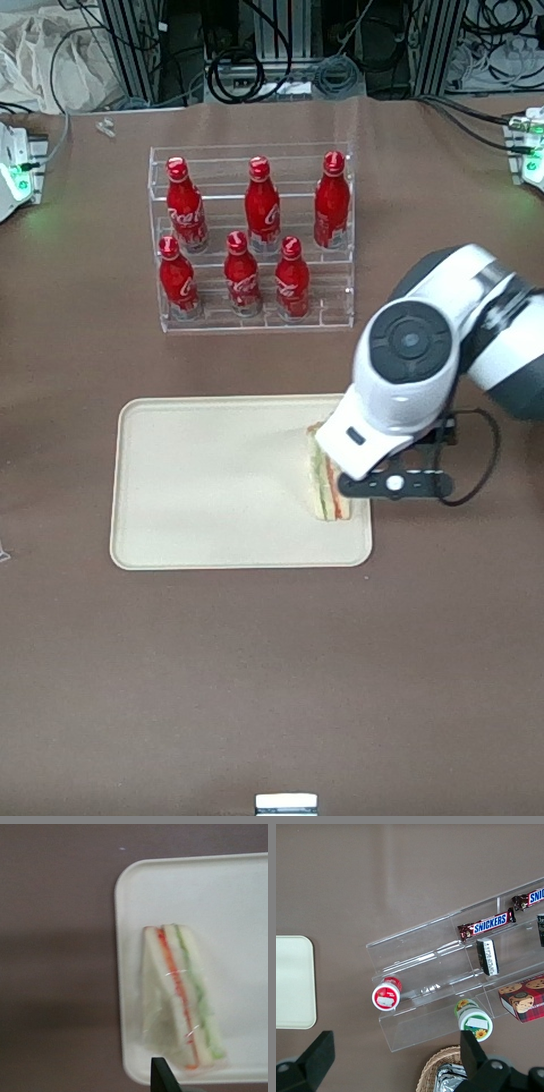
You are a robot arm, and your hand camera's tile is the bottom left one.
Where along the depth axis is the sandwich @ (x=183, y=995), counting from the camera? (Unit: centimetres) 31.3 cm
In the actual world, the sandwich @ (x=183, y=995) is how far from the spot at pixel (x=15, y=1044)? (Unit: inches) 8.6 in
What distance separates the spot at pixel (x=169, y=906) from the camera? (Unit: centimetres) 31.0 cm
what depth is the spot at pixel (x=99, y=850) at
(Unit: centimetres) 29.6 cm
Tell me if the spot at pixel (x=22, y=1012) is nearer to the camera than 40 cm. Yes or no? yes
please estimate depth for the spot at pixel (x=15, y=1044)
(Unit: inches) 13.3 in
